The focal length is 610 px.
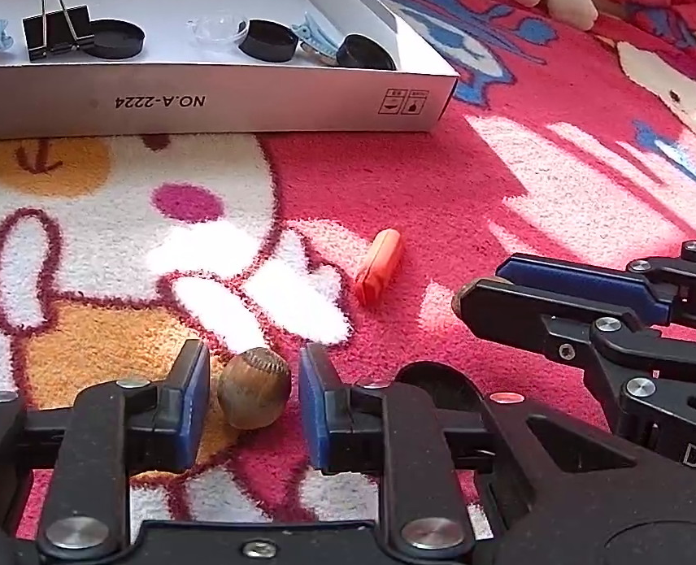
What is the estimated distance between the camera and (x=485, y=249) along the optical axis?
0.26m

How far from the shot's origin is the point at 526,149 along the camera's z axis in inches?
13.28

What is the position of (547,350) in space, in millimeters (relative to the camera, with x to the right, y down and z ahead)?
(58, 21, 170)

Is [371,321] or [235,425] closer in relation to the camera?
[235,425]

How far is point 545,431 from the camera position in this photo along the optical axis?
0.10 m

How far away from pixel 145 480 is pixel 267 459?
0.03 metres

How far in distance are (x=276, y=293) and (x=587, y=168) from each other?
0.760ft

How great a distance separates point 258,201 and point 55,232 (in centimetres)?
8.0

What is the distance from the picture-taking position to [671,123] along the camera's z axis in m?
0.47

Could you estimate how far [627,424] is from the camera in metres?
0.13

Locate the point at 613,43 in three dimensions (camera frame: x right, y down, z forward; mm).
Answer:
(288, -239, 561)

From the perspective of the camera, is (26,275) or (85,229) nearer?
(26,275)

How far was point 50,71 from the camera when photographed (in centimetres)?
19.3

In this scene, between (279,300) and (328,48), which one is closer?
(279,300)

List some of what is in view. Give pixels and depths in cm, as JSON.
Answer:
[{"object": "brown striped nut", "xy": [254, 389], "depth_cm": 14.8}, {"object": "white cardboard tray", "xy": [117, 103], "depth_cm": 21.7}, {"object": "black binder clip", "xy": [55, 26], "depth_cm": 24.7}]

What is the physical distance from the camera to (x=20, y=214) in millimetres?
186

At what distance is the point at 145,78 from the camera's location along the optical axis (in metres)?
0.21

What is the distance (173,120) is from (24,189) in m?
0.07
